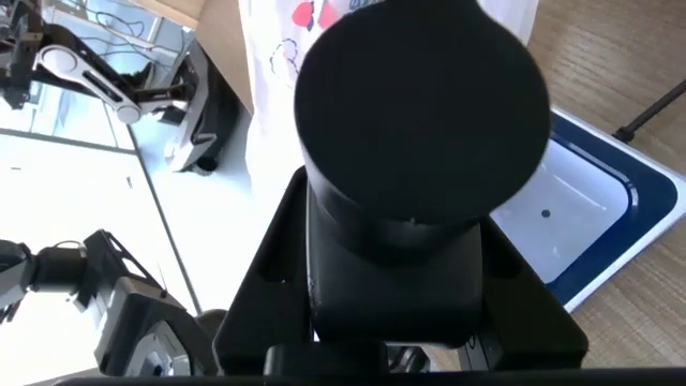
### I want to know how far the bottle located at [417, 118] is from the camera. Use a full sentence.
In camera coordinates, the bottle located at [417, 118] has a depth of 4.9 centimeters.

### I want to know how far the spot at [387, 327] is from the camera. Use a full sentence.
In camera coordinates, the spot at [387, 327] has a depth of 7.0 centimeters.

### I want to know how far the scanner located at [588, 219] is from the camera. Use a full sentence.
In camera coordinates, the scanner located at [588, 219] has a depth of 16.7 centimeters.

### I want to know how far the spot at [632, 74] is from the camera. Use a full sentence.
In camera coordinates, the spot at [632, 74] has a depth of 21.1 centimeters.

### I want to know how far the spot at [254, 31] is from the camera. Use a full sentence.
In camera coordinates, the spot at [254, 31] has a depth of 33.2 centimeters.

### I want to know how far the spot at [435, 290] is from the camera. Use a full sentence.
In camera coordinates, the spot at [435, 290] has a depth of 7.1 centimeters.

